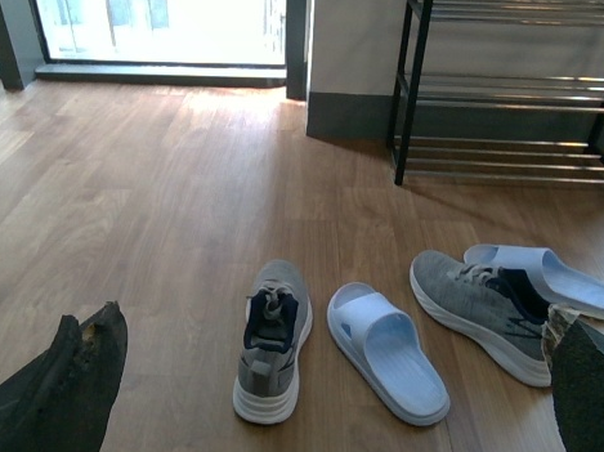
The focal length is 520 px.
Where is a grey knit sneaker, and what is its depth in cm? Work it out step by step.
Pixel: (488, 303)
Edge pixels: (471, 337), (519, 270)
Size in the image = √((519 - 471)² + (337 - 270)²) = 82 px
Actual size ≈ 11.8 cm
Distance from the camera = focal length · actual size / size in the image = 520 · 11.8 / 82 = 74.8 cm
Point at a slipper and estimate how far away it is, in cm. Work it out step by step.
Pixel: (375, 334)
Edge pixels: (340, 290), (442, 418)
Size in the image = √((442 - 340)² + (418 - 290)²) = 164 px
Actual size ≈ 22.2 cm
Distance from the camera = focal length · actual size / size in the image = 520 · 22.2 / 164 = 70.4 cm
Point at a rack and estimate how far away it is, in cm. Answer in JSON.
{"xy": [577, 161], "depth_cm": 118.5}
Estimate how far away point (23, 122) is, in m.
1.43
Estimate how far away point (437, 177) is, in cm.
113.1
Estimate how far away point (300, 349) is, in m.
0.74
